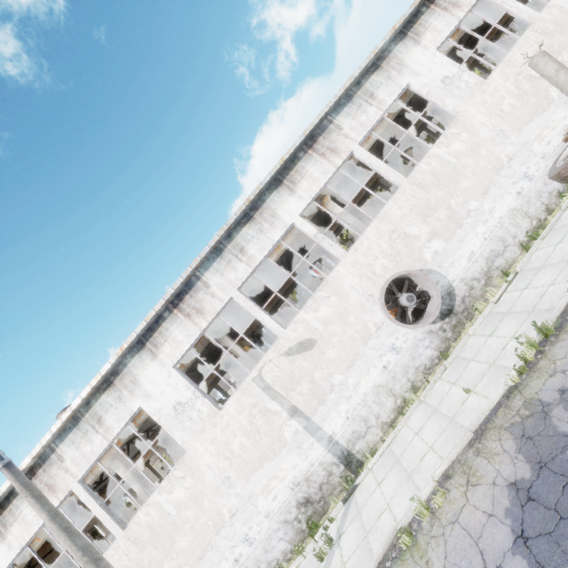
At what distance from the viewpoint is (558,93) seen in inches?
477

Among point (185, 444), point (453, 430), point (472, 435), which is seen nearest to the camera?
point (472, 435)

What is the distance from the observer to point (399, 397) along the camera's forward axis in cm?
1088

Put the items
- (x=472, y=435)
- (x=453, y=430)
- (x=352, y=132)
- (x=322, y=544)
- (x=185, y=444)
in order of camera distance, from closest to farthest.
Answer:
1. (x=472, y=435)
2. (x=453, y=430)
3. (x=322, y=544)
4. (x=185, y=444)
5. (x=352, y=132)

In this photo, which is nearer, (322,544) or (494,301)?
(322,544)

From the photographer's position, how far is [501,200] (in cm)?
1165

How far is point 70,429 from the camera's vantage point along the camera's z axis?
11.5 meters

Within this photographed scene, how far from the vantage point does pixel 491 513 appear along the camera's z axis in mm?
5418

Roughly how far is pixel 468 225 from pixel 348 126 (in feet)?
21.7

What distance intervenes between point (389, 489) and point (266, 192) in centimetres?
1150

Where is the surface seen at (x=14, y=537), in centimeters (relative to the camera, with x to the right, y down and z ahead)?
(-1052, 990, 1109)

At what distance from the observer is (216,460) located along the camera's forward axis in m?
11.0

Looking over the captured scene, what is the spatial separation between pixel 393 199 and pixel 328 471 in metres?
11.1

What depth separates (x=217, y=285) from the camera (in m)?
11.9

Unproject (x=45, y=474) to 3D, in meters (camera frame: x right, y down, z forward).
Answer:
(-9.52, 7.60, 11.34)

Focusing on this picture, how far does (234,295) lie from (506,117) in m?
13.8

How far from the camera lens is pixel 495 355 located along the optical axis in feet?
27.7

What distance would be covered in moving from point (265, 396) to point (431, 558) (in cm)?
667

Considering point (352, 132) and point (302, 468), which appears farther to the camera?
point (352, 132)

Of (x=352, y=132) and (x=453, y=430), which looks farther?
(x=352, y=132)

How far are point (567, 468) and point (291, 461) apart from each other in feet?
27.4

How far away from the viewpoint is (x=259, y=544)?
34.4ft

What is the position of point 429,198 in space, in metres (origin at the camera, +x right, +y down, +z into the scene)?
(6.09, -3.57, 11.85)
